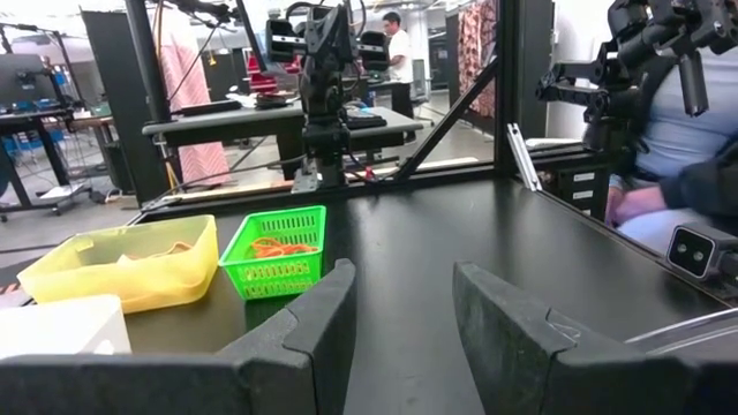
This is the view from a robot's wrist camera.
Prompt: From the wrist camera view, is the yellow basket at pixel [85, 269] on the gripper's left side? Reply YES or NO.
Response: YES

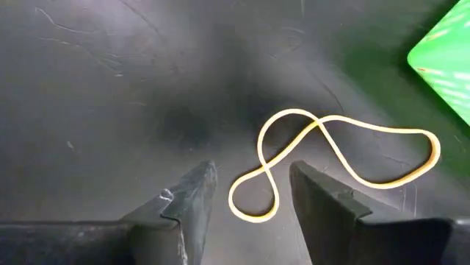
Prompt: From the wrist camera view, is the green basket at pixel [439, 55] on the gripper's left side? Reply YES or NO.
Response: NO

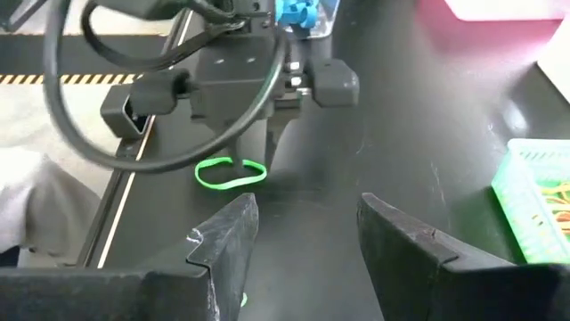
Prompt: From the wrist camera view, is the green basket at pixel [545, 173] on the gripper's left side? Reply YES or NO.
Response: NO

